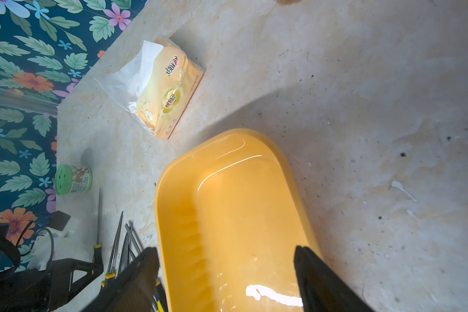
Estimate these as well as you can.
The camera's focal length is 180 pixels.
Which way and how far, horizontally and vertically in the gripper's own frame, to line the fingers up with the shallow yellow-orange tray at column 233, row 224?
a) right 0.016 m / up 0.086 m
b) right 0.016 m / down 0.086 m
b)
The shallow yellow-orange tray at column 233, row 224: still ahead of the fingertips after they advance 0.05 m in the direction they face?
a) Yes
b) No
a)
